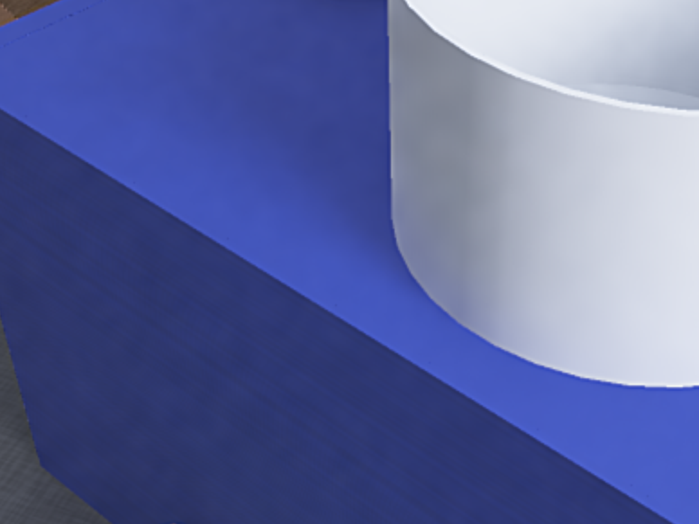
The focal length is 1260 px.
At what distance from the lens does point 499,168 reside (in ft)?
1.318

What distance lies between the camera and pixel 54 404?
710 millimetres

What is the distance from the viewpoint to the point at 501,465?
44.0 centimetres

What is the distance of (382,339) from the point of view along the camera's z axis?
1.494ft

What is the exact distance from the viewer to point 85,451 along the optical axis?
28.14 inches

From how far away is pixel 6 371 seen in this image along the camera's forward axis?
84.3 cm

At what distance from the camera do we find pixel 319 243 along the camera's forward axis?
49.7 centimetres

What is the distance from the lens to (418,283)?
18.84 inches
